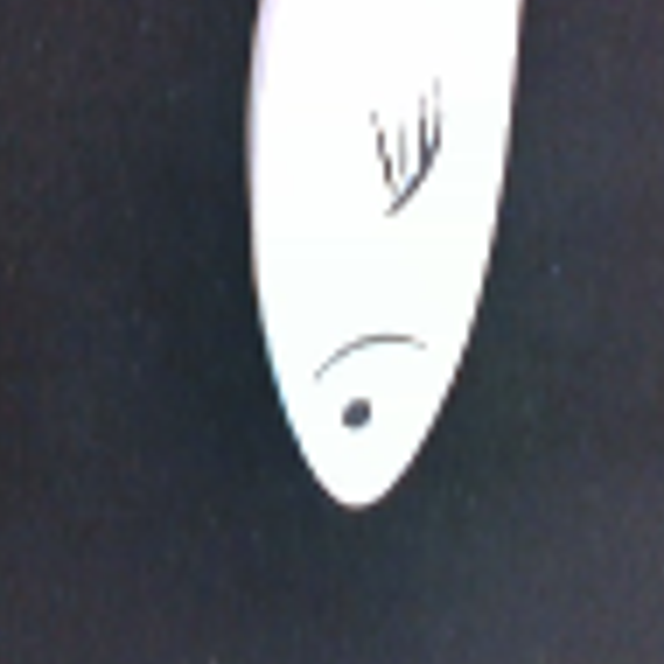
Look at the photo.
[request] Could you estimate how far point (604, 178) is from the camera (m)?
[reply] It's 0.129 m away.
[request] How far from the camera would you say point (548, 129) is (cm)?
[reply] I'd say 12.6 cm.
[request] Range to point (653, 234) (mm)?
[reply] Estimated at 132 mm.
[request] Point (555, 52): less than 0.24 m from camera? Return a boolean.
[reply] True
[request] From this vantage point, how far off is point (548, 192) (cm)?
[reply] Estimated at 13.0 cm.
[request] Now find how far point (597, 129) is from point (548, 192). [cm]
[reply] I'd say 1.0 cm.
